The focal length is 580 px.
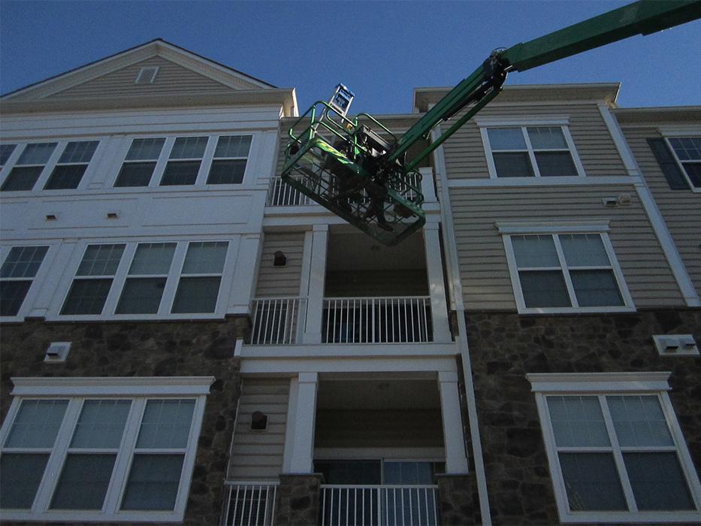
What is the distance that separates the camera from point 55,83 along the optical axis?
1512 cm

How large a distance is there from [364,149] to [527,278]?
12.3ft

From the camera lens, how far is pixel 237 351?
32.5ft

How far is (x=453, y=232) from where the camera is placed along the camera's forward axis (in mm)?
11320

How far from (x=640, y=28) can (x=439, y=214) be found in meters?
4.80

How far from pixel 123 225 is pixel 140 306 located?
7.09 feet

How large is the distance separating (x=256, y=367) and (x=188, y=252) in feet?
9.80

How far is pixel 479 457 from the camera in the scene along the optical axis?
334 inches

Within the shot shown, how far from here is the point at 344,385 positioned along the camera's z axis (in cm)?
1031

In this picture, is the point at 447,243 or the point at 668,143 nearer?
the point at 447,243

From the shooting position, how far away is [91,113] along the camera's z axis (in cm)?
1435

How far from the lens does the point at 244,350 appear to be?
32.8ft

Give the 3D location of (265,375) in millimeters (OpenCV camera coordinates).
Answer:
(-1439, 1904, 9898)

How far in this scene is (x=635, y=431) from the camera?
8633 millimetres

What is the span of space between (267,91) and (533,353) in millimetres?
8777

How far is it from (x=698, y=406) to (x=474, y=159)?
644 cm

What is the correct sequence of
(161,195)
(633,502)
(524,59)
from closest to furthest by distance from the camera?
(633,502), (524,59), (161,195)

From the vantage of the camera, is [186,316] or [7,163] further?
[7,163]

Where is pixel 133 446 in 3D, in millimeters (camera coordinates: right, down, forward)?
(-3326, 2814, 8945)

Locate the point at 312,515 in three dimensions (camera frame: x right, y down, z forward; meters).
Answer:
(-0.54, 3.56, 8.22)

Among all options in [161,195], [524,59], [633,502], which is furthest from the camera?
[161,195]

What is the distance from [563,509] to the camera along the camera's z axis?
7.92 m

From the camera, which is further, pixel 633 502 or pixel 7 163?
pixel 7 163
